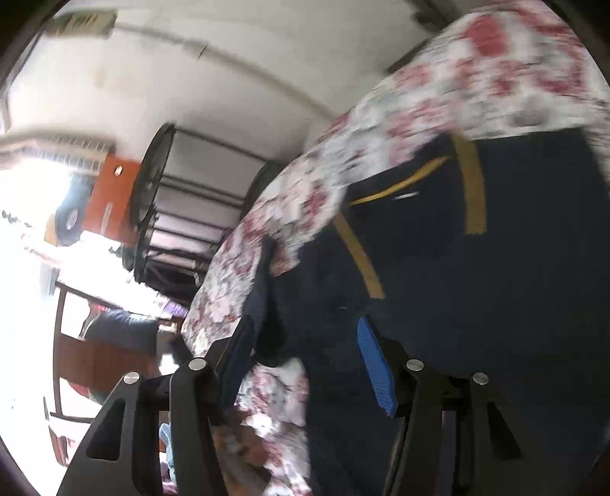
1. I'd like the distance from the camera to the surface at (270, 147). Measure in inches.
The depth is 31.3 in.
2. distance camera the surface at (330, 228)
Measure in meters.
0.277 m.
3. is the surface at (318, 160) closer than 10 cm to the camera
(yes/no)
no
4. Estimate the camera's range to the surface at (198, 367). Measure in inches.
The depth is 2.8 in.
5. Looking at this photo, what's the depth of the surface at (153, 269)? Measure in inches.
About 45.1 in.
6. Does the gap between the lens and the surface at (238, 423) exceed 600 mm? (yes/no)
no
